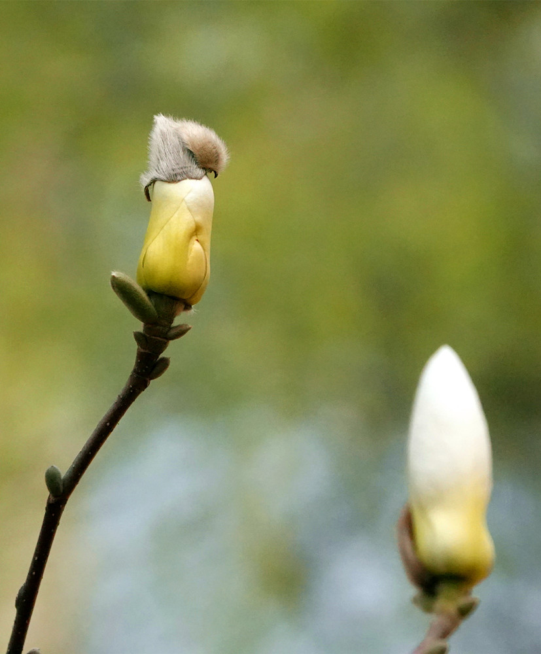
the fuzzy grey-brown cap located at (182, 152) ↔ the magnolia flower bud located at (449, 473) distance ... 11.0 cm
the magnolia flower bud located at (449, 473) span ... 5.5 cm
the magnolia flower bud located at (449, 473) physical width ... 1.9 cm
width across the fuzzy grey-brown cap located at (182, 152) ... 2.0 cm
